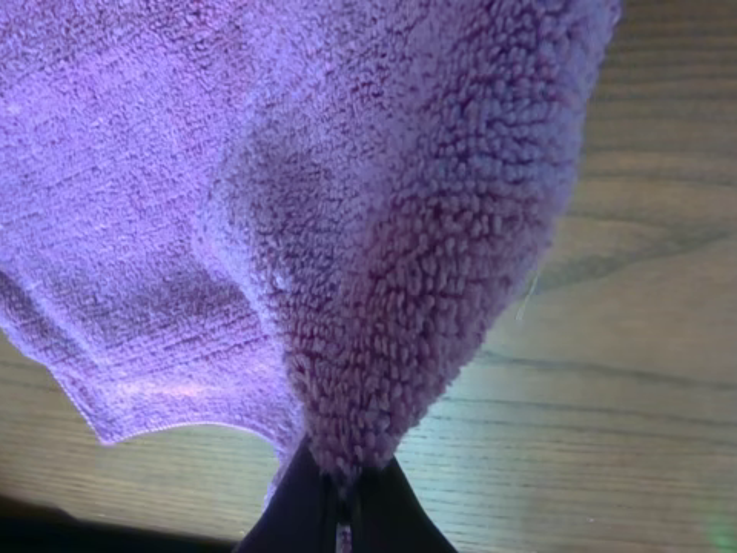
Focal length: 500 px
The range from the camera to pixel (126, 381) is 23 cm.
From the viewpoint of this photo, pixel (206, 99) is 17 cm away.
Pixel (76, 341) has a depth from the camera of 23 cm.
Measured point to point, pixel (538, 473) and pixel (76, 341) are 22 cm apart.
Comparing how far pixel (538, 473) and pixel (154, 257) are from the camera, the nearer is pixel (154, 257).
Pixel (103, 72) lies at roughly 17 cm from the camera.
The camera is separated from pixel (185, 280) by 20 cm.
distance from pixel (185, 280) to pixel (206, 99) is roughly 7 cm
